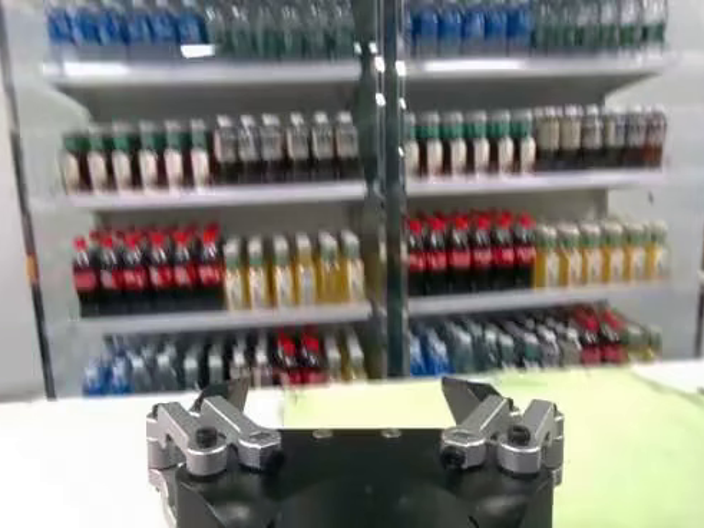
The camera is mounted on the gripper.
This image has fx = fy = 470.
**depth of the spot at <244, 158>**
1.393 m.

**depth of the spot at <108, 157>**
1.330 m.

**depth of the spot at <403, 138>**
1.331 m.

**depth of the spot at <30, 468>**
0.499 m.

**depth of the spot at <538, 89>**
1.767 m.

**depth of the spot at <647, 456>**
0.530 m.

